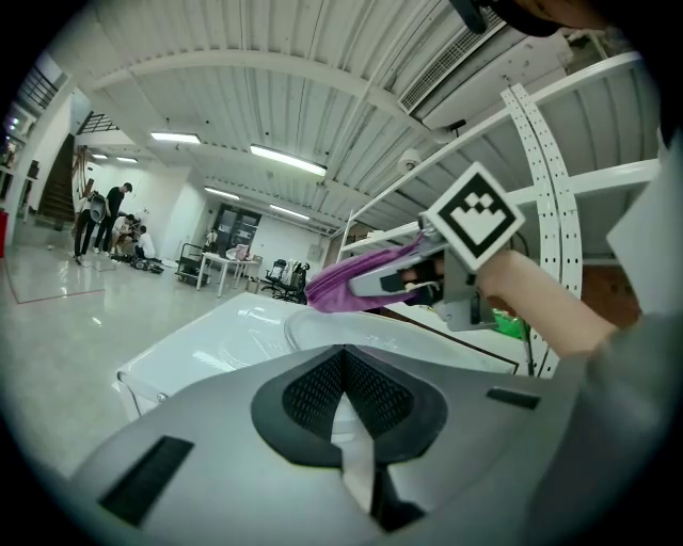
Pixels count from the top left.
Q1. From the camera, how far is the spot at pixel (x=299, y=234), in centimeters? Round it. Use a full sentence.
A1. In camera coordinates, the spot at pixel (x=299, y=234) has a depth of 495 cm.

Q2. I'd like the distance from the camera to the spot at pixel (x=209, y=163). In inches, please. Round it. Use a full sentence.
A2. From the lens, the spot at pixel (x=209, y=163) is about 118 in away.

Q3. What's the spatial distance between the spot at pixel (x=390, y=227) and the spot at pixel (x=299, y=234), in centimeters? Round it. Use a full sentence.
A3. From the spot at pixel (x=390, y=227) to the spot at pixel (x=299, y=234) it is 359 cm.

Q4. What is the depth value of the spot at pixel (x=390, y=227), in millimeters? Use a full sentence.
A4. From the lens, the spot at pixel (x=390, y=227) is about 2010 mm away.

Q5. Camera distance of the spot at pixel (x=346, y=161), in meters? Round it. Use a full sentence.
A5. In camera coordinates, the spot at pixel (x=346, y=161) has a depth of 2.42 m.

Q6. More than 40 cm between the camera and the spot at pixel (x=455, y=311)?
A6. No.

